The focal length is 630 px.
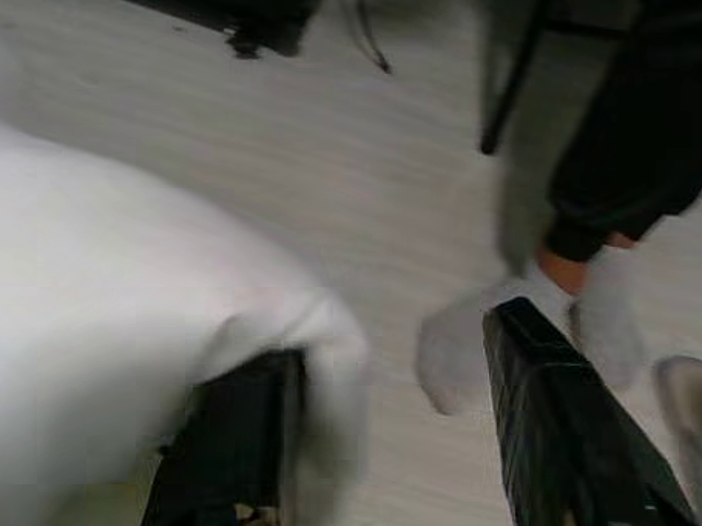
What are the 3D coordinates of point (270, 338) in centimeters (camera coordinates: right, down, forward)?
(-1.1, 1.0, 8.4)

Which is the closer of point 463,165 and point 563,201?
point 563,201

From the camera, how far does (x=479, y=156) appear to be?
2.865 feet

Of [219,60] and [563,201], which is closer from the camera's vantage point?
[563,201]

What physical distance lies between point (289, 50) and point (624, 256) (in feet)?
1.804

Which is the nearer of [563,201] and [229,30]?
[563,201]

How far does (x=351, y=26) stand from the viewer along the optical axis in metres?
0.947

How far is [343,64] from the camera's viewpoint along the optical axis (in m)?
0.908

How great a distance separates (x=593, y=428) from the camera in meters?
0.072

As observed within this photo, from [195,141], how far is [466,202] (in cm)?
36.7

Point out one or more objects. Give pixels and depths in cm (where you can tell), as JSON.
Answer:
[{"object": "white sock", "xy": [460, 350], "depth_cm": 67.9}, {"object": "pale wood floor", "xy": [303, 153], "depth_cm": 83.0}, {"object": "dark trouser leg", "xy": [656, 124]}, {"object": "hanging white quilt", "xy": [10, 293]}]

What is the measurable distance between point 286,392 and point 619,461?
0.039 metres

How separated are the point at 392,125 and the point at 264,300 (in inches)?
32.10

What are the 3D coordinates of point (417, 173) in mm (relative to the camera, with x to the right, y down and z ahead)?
(88, -121, 847)

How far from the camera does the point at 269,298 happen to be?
8.5cm

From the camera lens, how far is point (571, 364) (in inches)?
3.23

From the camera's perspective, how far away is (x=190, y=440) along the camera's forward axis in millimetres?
70

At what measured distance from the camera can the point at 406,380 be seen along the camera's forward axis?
692 mm
